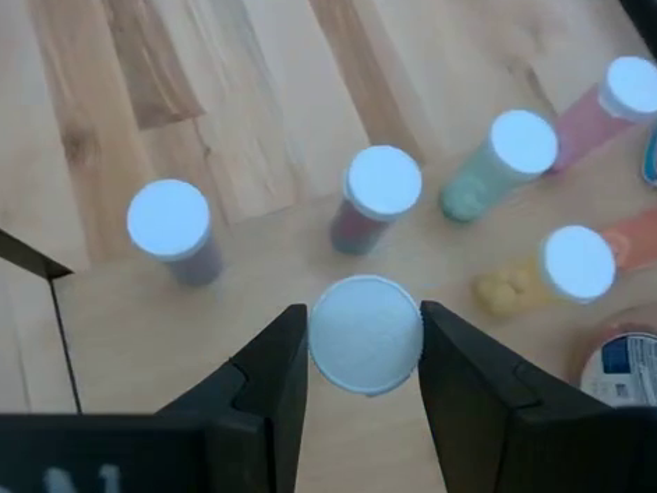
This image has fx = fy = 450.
A straight line from the white-capped bottle near (364, 333) to the spot at pixel (134, 344) would be 109 mm long.
The actual distance between the spot at pixel (438, 387) and the spot at pixel (144, 50) is close to 230 mm.
The camera is separated from the spot at pixel (554, 391) by 65 mm.
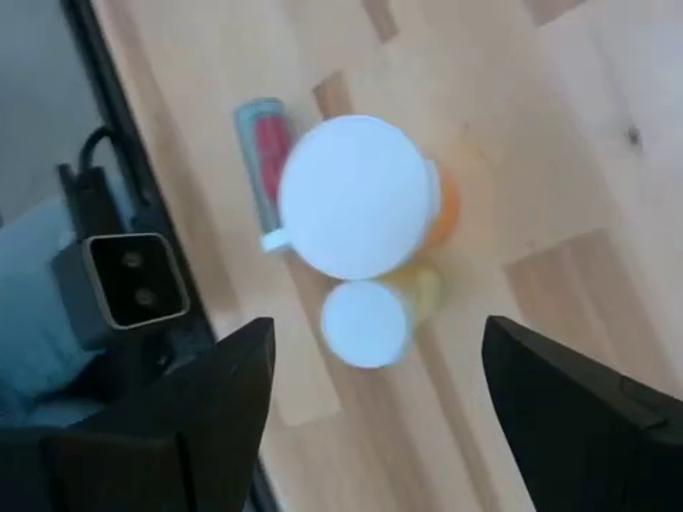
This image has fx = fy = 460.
A straight line from the wide white cap near (359, 198) to the slim vial near (363, 326) would be 37 mm long.
The actual distance between the spot at pixel (653, 332) and the spot at pixel (14, 60) is close to 1620 mm.
The camera is separated from the spot at pixel (653, 332) by 157 mm.
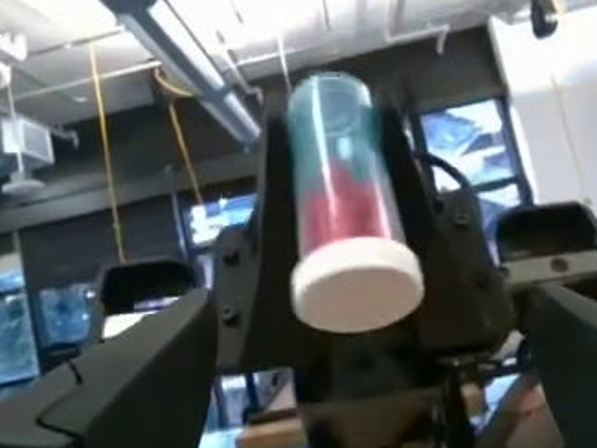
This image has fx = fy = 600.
A straight line from the white cap near (357, 281) to the spot at pixel (445, 101) would be 4844 mm long.
The actual distance between the spot at pixel (6, 162) and the spot at pixel (539, 353) is close to 4957 mm.
The camera is separated from the spot at pixel (26, 274) by 4746 mm.
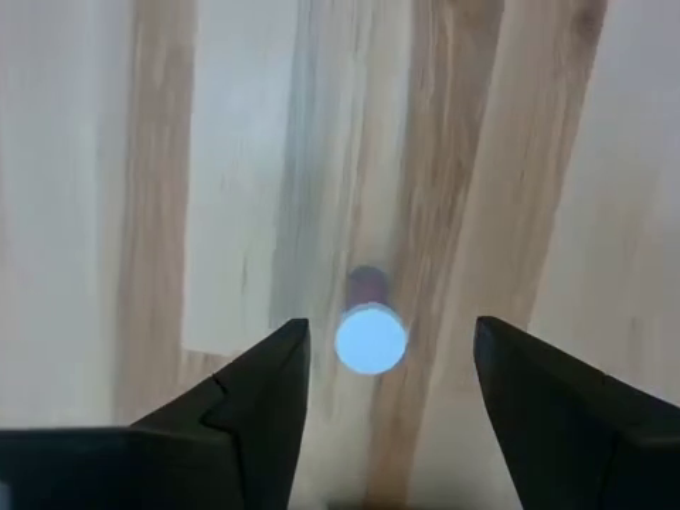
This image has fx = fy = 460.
A straight line from the spot at pixel (197, 157) to the small white-capped bottle near (371, 340) would be 120 mm long.
The actual distance between the spot at pixel (261, 281) and the spot at pixel (604, 125) is close to 177 mm.
The camera is separated from the small white-capped bottle near (371, 340) by 166 mm.
